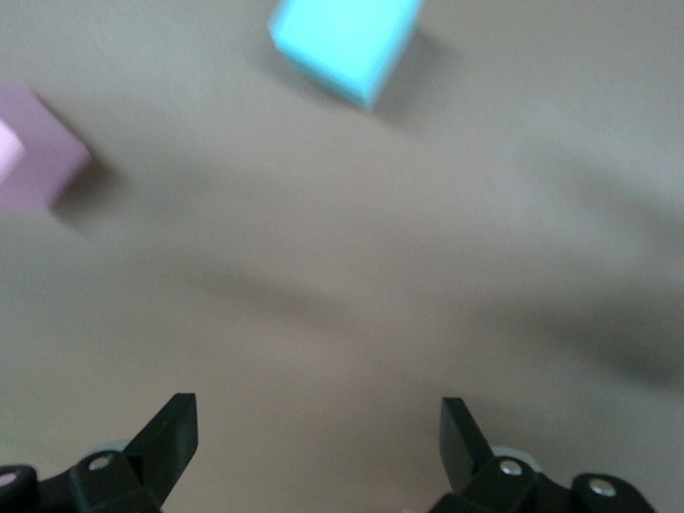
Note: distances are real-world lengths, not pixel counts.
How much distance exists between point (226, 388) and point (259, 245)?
4.68 inches

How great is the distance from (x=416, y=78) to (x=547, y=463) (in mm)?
300

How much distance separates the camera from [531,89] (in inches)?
10.52

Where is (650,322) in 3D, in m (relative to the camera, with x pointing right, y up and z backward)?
(0.215, -0.043, -0.289)

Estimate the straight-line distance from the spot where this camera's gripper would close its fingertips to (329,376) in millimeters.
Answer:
155

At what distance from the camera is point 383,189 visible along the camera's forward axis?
0.29m

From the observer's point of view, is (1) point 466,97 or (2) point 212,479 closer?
(1) point 466,97

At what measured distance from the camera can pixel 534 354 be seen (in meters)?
0.30

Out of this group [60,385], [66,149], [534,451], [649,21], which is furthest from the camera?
[60,385]

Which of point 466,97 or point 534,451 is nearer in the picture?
point 466,97

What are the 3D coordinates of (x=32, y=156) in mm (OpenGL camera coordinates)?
(-198, 66, -260)

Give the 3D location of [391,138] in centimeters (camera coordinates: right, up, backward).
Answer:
(3.1, 8.3, -28.0)

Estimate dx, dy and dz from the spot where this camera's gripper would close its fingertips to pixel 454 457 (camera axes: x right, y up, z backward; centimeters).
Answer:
(4.5, 0.0, 3.4)

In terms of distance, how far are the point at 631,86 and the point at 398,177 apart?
15.8 centimetres

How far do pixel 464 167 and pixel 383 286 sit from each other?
100 millimetres

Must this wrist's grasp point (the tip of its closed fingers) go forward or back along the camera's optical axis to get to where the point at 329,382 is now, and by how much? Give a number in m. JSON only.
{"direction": "forward", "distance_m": 0.153}

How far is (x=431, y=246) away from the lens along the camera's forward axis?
29.2 cm

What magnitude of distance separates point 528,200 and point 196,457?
1.073ft

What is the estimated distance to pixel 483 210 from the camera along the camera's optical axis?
0.933 feet

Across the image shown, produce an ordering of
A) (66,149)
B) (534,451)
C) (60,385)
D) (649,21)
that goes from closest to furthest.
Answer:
(649,21)
(66,149)
(534,451)
(60,385)

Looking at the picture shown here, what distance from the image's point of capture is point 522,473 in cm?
10.2

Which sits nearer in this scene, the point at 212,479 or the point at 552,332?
the point at 552,332

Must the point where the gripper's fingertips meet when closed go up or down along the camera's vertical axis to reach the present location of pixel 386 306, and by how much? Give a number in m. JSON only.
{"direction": "up", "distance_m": 0.029}

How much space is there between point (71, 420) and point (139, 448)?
29.8cm

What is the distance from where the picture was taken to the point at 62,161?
0.29 metres

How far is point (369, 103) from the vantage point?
27.3cm

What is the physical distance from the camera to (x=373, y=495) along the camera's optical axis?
333mm
